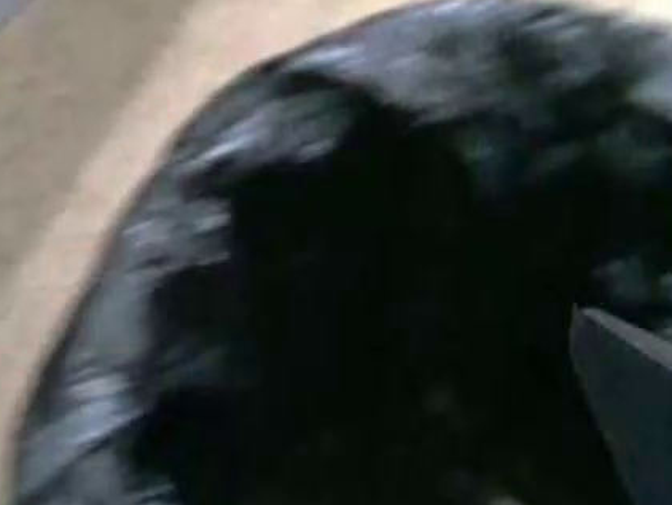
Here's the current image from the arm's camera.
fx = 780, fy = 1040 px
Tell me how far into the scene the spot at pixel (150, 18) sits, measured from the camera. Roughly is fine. Estimated at 61 centimetres.
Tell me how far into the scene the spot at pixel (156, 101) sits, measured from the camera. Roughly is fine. Estimated at 57 centimetres.
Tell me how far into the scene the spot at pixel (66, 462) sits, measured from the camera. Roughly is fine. Estimated at 17 centimetres.
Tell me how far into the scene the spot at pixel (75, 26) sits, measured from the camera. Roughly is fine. Estimated at 59 centimetres.
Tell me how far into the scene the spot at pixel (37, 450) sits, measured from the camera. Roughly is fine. Estimated at 17 centimetres.
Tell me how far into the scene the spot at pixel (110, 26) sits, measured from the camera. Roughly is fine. Estimated at 60 centimetres.
